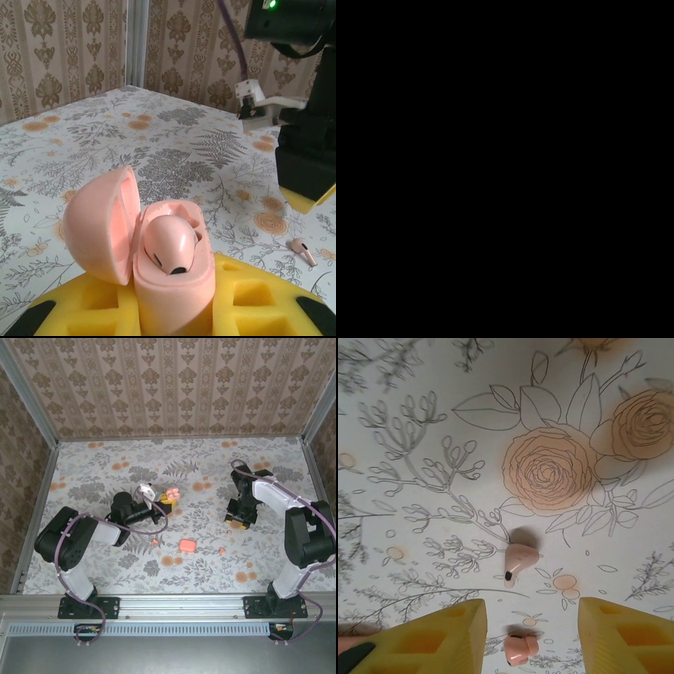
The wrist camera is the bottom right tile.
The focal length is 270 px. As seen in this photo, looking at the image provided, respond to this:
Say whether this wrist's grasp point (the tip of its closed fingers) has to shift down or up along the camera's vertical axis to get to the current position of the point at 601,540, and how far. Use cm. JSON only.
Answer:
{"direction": "up", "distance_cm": 1.9}

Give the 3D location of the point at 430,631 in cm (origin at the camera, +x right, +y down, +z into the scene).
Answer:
(-2.0, 3.3, 7.3)

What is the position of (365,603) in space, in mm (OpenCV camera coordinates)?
(-92, 64, 186)

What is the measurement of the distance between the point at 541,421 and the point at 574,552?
66 mm

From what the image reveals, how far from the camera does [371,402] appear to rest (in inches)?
4.36

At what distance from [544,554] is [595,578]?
31mm

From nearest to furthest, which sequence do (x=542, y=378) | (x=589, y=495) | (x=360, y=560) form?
1. (x=542, y=378)
2. (x=589, y=495)
3. (x=360, y=560)

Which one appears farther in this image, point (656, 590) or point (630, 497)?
point (656, 590)

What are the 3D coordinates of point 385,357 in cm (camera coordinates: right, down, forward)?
(-4.3, -5.3, 10.1)

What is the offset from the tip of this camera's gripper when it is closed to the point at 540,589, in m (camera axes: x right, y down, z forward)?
(0.010, 0.011, 0.059)

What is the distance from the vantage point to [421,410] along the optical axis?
0.109 m

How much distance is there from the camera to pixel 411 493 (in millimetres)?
131

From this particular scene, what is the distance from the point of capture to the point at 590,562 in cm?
13.6

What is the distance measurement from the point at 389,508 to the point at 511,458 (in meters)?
0.068

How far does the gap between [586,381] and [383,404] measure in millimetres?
78

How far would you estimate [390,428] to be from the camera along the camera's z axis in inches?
4.54

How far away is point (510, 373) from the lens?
96 mm

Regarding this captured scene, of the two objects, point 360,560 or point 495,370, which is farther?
point 360,560

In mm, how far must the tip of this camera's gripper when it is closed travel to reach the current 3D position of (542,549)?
46

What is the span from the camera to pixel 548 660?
19.0 cm

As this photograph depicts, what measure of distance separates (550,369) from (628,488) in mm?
56

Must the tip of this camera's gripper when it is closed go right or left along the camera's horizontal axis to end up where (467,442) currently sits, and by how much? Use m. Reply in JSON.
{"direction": "left", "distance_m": 0.024}

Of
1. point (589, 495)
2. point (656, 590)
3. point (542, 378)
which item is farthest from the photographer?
point (656, 590)

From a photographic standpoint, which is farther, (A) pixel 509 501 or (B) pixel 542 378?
(A) pixel 509 501

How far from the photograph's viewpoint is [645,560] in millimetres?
129

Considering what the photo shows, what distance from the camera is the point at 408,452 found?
12.0cm

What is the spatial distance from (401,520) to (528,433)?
0.260 feet
